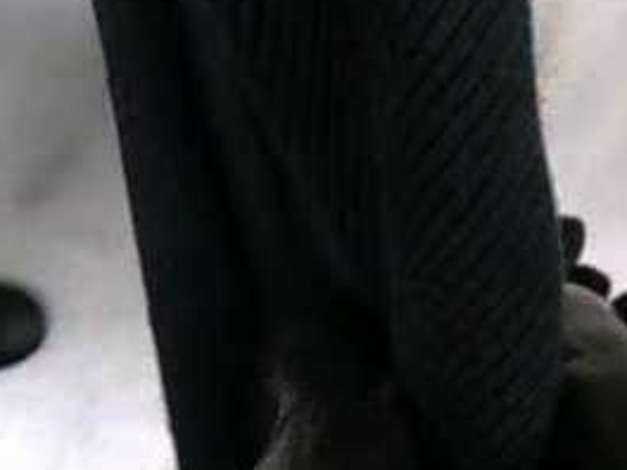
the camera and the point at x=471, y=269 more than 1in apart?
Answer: Yes.
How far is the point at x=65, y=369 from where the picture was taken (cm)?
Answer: Approx. 72.7cm.
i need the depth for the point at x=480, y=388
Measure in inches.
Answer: Approx. 2.5in.
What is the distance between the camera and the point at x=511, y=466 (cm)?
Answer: Approx. 6.4cm.
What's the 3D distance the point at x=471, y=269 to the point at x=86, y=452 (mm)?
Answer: Approx. 710mm.
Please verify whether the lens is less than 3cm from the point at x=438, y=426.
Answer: No.
